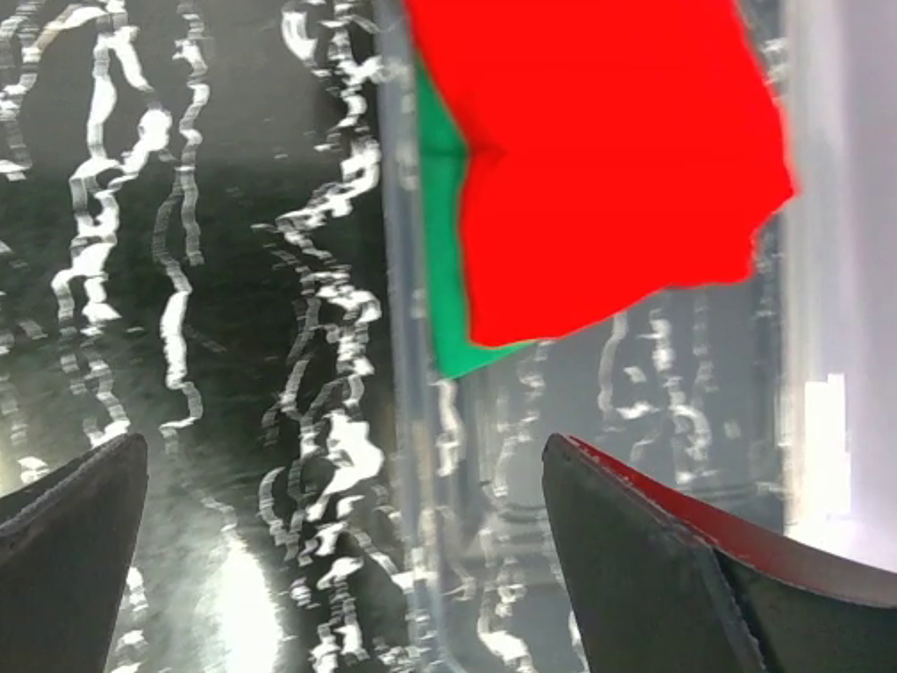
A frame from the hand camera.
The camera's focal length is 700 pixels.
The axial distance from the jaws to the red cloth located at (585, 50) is 24.5 cm.
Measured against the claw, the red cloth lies right.
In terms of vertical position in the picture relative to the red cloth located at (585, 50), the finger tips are further down.
